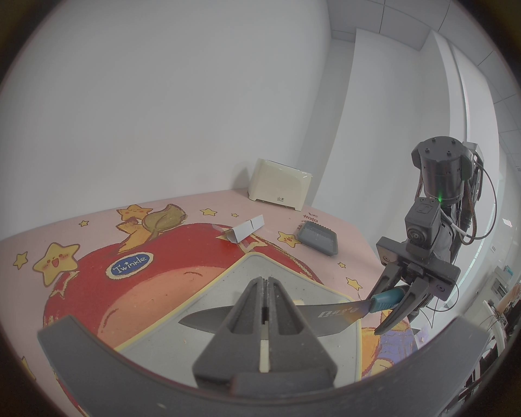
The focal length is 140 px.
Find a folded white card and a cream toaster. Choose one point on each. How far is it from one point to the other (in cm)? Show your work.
Folded white card: pixel (244, 229), depth: about 27.1 cm
Cream toaster: pixel (279, 185), depth: about 52.5 cm
Offset across the image: about 16.3 cm
Depth offset = 52.5 - 27.1 = 25.4 cm
Total distance = sqrt(offset across the image^2 + depth offset^2) = sqrt(16.3^2 + 25.4^2) = 30.2 cm
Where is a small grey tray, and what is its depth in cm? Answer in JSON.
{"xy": [317, 238], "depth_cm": 35.8}
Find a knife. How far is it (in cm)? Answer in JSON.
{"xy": [326, 315], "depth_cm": 8.6}
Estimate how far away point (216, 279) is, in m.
0.16
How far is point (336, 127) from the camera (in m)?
1.14
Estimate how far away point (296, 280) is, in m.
0.20
